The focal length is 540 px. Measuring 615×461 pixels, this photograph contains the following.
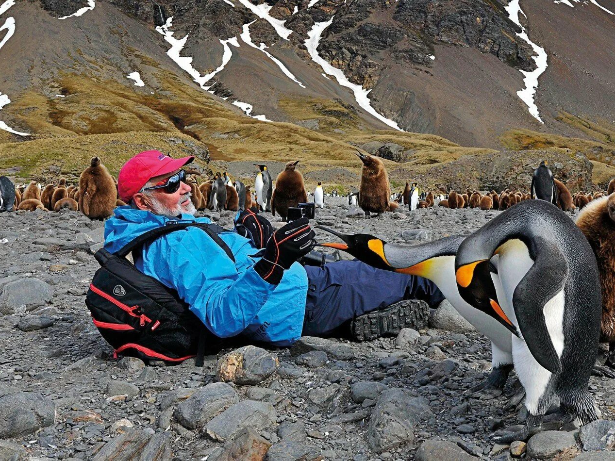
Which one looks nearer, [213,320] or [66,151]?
[213,320]

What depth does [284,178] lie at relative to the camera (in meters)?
12.3

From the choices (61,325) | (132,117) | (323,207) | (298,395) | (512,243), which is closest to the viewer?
(512,243)

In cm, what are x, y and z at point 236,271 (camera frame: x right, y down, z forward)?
(-38, 22, 301)

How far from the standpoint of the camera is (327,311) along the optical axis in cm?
349

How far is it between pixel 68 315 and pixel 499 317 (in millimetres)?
3295

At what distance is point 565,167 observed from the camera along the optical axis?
3102cm

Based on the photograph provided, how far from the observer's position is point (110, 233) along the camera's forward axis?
3332mm

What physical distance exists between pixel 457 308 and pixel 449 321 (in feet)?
3.74

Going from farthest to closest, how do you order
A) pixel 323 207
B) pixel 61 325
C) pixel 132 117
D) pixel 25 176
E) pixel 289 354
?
pixel 132 117, pixel 25 176, pixel 323 207, pixel 61 325, pixel 289 354

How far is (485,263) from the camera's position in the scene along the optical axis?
2.15m

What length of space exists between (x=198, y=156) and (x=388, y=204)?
21349mm

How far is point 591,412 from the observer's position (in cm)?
205

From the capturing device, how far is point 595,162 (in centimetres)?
5480

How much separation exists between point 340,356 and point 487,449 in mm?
1234

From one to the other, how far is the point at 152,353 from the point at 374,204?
403 inches

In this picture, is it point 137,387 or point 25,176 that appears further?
point 25,176

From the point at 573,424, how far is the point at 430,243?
3.18ft

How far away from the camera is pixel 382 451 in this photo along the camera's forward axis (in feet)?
6.92

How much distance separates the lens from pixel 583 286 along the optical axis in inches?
81.7

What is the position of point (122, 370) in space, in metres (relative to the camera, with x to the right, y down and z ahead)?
(-1.00, 0.75, 3.02)

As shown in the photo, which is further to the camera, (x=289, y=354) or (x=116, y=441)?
(x=289, y=354)

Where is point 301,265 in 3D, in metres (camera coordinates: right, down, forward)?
(-0.03, 0.22, 3.46)
